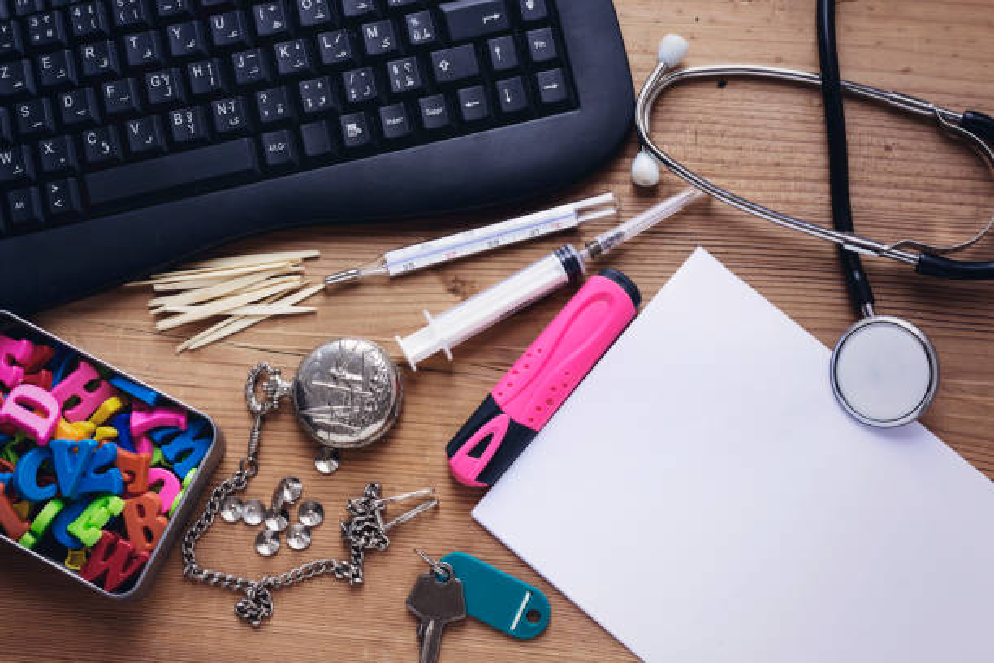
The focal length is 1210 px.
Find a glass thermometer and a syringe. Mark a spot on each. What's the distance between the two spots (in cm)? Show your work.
Glass thermometer: at (478, 239), depth ≈ 51.1 cm
Syringe: at (530, 286), depth ≈ 50.9 cm
Gap in the image plane ≈ 3.0 cm
Depth gap = 51.1 - 50.9 = 0.2 cm
Straight-line distance = sqrt(gap in the image plane^2 + depth gap^2) = sqrt(3.0^2 + 0.2^2) = 3.0 cm
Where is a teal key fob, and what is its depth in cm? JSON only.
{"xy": [499, 597], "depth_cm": 50.3}
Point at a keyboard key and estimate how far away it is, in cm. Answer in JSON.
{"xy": [172, 171], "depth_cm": 49.8}
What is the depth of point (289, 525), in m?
0.52
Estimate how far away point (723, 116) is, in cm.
51.6
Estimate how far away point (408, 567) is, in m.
0.51
